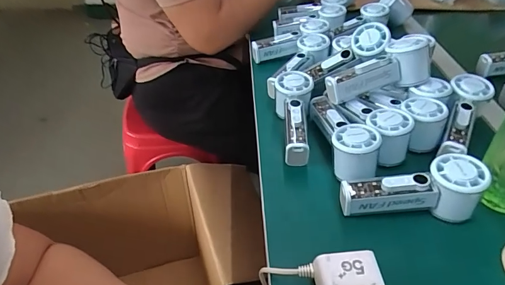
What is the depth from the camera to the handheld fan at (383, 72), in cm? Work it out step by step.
Opposite edges: (324, 82), (430, 57)
Physical size parallel to the image plane ≈ 15.7 cm
Size in the image = sqrt((430 - 324)^2 + (82 - 57)^2) = 109 px
Focal length ≈ 360 px
Distance = focal length * physical size / size in the image = 360 * 15.7 / 109 = 51.9 cm
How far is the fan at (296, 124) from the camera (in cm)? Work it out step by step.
Opposite edges: (293, 70), (293, 166)
Physical size parallel to the image plane ≈ 14.0 cm
Size in the image = 166 - 70 = 96 px
Distance = focal length * physical size / size in the image = 360 * 14.0 / 96 = 52.5 cm
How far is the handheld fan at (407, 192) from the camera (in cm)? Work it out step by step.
Opposite edges: (339, 187), (488, 187)
Physical size parallel to the image plane ≈ 17.2 cm
Size in the image = 488 - 339 = 149 px
Distance = focal length * physical size / size in the image = 360 * 17.2 / 149 = 41.6 cm
